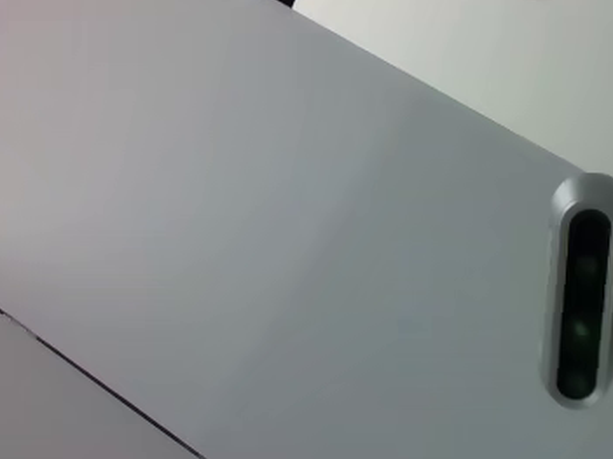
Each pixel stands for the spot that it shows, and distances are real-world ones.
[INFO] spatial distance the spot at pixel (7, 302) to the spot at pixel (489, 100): 93.6cm
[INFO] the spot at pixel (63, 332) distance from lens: 101.1cm
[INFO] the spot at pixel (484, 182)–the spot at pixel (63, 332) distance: 42.0cm
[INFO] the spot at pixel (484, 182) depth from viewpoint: 87.1cm
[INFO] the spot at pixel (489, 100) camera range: 171.9cm
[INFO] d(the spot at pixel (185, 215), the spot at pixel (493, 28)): 91.2cm
